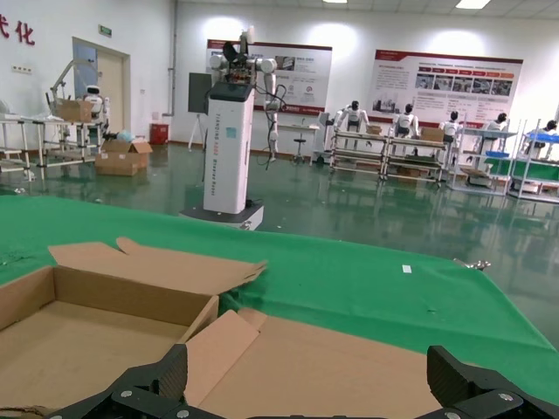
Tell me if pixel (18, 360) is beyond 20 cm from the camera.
Yep
